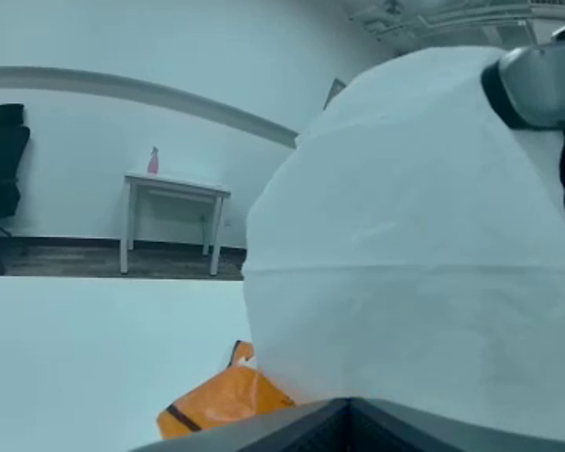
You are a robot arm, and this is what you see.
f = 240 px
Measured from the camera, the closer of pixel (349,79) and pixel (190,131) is pixel (190,131).
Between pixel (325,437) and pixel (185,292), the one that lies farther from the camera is pixel (185,292).
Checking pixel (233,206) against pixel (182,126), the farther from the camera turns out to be pixel (233,206).
